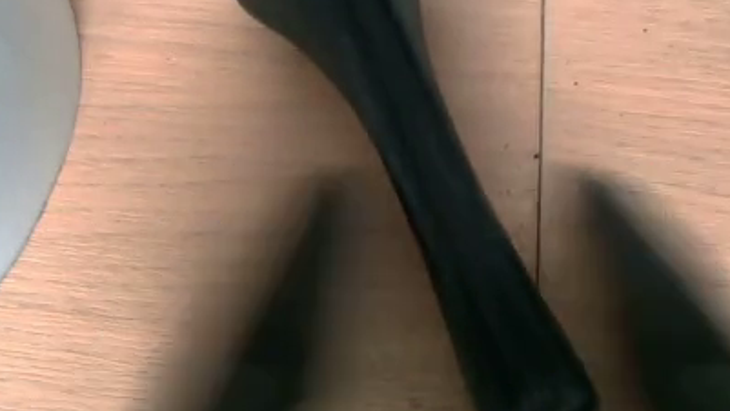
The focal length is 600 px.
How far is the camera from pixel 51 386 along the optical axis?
137 mm

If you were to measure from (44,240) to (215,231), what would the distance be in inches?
1.59

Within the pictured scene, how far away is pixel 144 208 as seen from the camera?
0.476 feet

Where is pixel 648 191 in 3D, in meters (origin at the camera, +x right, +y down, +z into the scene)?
(0.066, -0.003, 0.132)

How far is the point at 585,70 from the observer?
5.62 inches

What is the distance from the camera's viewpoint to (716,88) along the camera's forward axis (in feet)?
0.450

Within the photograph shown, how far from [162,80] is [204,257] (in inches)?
1.88

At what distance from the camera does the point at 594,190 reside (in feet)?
0.440

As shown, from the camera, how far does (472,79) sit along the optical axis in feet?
0.479

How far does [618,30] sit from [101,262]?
5.39 inches

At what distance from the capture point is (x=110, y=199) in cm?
14.7

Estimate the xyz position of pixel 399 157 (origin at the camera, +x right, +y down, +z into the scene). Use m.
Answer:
(0.008, -0.010, 0.126)

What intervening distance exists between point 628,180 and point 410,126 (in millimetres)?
53

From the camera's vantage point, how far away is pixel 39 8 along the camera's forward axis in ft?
0.486

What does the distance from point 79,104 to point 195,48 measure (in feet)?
0.105

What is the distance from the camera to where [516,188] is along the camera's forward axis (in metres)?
0.137

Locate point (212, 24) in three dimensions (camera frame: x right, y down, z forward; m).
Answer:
(-0.039, -0.047, 0.158)

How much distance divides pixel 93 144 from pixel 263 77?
44 millimetres
